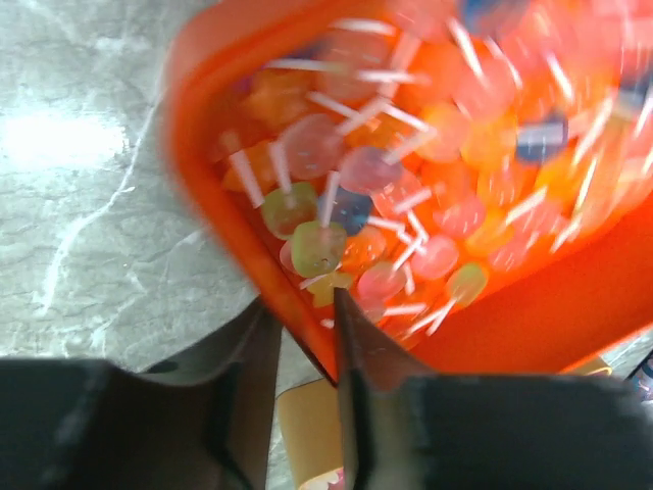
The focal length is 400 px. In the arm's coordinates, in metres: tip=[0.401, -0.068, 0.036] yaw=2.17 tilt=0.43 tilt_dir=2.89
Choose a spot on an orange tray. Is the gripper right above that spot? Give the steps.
Orange tray: at (576, 301)
Where the gripper would land: (309, 295)
Error right in the picture ≈ 0.116 m
Error up in the picture ≈ -0.018 m
Picture right, in the arm's axes = (cos(yaw), sin(yaw)) = (cos(2.17), sin(2.17)) = (-0.564, 0.826)
Picture up, in the arm's axes = (-sin(yaw), cos(yaw)) = (-0.826, -0.564)
Move = error right × picture right + error up × picture up = 0.116 × (-0.564, 0.826) + (-0.018) × (-0.826, -0.564) = (-0.051, 0.106) m
Goal = tip + move = (0.401, -0.068) + (-0.051, 0.106) = (0.350, 0.038) m
Length of the move = √((-0.051)² + 0.106²) = 0.118 m
Lined up (within 0.02 m)? 0.118 ≥ 0.02, so no
